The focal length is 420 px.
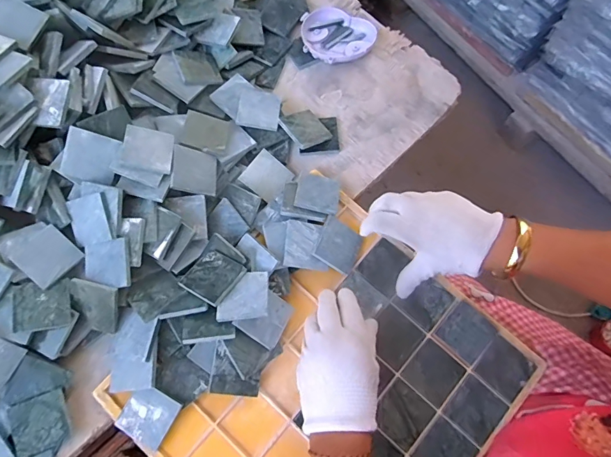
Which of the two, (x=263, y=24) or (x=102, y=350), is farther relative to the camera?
(x=263, y=24)

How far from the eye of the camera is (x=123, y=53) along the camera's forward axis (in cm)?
46.6

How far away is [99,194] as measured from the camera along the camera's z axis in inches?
16.35

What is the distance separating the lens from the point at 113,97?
439 mm

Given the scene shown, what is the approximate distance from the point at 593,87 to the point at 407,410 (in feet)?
2.497

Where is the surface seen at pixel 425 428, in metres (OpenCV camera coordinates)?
(0.117, 0.196, 0.407)

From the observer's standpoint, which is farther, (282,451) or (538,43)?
(538,43)

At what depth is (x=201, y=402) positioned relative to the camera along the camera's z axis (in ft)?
1.369

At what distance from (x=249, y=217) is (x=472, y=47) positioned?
851 mm

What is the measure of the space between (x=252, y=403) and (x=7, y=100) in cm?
37.5

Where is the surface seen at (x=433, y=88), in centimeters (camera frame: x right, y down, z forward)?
(15.9, -17.4, 51.7)

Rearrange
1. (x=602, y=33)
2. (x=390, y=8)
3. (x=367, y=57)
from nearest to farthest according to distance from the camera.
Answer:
(x=367, y=57), (x=602, y=33), (x=390, y=8)

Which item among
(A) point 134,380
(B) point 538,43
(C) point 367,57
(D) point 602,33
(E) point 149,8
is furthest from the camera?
(B) point 538,43

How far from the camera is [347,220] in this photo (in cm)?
47.1

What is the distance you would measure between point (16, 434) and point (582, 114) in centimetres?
106.0

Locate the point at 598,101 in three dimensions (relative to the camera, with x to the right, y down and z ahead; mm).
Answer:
(577, -251, 820)

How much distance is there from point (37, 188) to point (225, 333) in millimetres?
238

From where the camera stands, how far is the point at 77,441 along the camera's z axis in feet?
1.336

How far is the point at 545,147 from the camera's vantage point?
948 millimetres

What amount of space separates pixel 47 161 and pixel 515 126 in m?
0.950

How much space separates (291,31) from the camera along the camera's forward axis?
0.563 meters

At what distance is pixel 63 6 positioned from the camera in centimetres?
45.1

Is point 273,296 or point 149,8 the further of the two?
point 149,8
